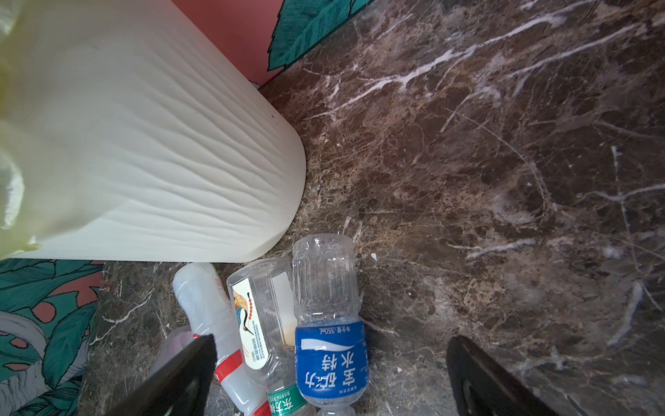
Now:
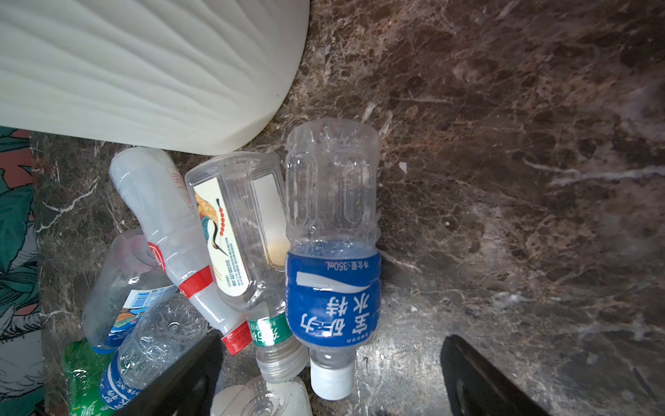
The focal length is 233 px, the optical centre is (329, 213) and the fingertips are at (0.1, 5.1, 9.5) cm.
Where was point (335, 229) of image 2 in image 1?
[324, 304]
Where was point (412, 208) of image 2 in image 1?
[384, 285]
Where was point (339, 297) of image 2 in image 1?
[330, 355]
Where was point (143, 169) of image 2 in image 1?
[196, 278]
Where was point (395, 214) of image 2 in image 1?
[374, 291]
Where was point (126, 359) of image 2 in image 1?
out of view
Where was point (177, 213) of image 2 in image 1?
[217, 309]
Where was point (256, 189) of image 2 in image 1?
[274, 284]
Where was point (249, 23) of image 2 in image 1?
[269, 185]
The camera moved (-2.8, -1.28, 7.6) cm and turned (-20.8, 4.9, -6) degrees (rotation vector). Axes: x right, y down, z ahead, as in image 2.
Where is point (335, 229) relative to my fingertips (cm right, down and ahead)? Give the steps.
Match in image 1: (324, 304)
Lens distortion: small
Corrected for the turn = (324, 304) rotated by (20.8, -4.9, 6) degrees = (300, 214)
Parallax in x = 300 - 335 = -35 px
Pixels from centre = 300 - 329 = -29 px
Depth = (focal length · move right - pixels from centre · move ahead) / parallax = (233 · (-2.8) - (-29) · 7.6) / (-35) = (-652.4 - (-220.4)) / (-35) = -432 / (-35) = 12.3 cm
Right of the camera = (x - centre x) · depth / focal length = (335 - 329) · 12.3 / 233 = 0.3 cm
Down from the camera = (y - centre y) · depth / focal length = (229 - 213) · 12.3 / 233 = 0.8 cm
Offset = (right, down, depth) - fingertips = (0.3, 0.8, 12.3) - (0.1, 5.1, 9.5) = (0.2, -4.3, 2.8) cm
Between the fingers? no
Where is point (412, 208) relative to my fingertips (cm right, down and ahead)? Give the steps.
Match in image 1: (384, 285)
Lens distortion: small
Corrected for the turn = (384, 285) rotated by (20.8, -4.9, 6) degrees = (358, 202)
Parallax in x = 358 - 412 = -54 px
Pixels from centre = 358 - 329 = 29 px
Depth = (focal length · move right - pixels from centre · move ahead) / parallax = (233 · (-2.8) - 29 · 7.6) / (-54) = (-652.4 - 220.4) / (-54) = -872.8 / (-54) = 16.2 cm
Right of the camera = (x - centre x) · depth / focal length = (412 - 329) · 16.2 / 233 = 5.8 cm
Down from the camera = (y - centre y) · depth / focal length = (208 - 213) · 16.2 / 233 = -0.3 cm
Offset = (right, down, depth) - fingertips = (5.8, -0.3, 16.2) - (0.1, 5.1, 9.5) = (5.7, -5.4, 6.7) cm
Between the fingers? no
